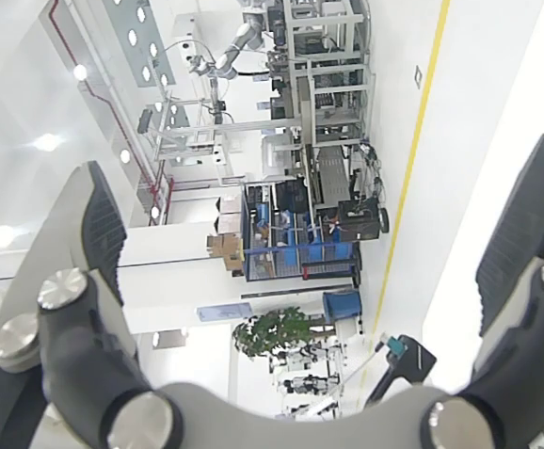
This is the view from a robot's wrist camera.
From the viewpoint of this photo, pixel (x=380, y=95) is 12.3 feet away.
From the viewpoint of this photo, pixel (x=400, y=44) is 9.4 feet away.
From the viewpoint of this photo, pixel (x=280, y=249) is 18.7 feet away.
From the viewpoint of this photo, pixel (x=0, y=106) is 15.3 feet away.
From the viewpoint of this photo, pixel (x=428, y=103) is 8.4 feet away.
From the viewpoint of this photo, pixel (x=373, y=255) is 16.7 feet away.
